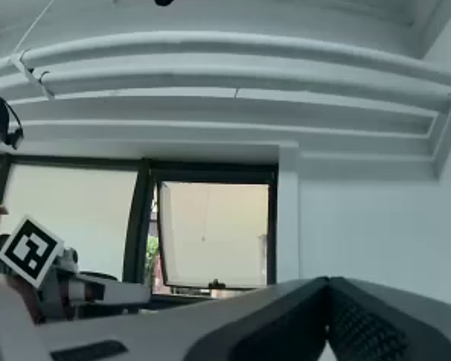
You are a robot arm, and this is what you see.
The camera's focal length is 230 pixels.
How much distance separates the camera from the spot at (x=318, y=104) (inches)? 47.6 in
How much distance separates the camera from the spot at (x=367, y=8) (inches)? 56.7 in
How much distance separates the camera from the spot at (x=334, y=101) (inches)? 46.7 in
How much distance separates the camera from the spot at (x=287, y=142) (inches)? 49.6 in
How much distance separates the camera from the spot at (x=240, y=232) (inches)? 61.7 in
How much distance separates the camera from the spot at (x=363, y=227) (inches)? 41.9 in
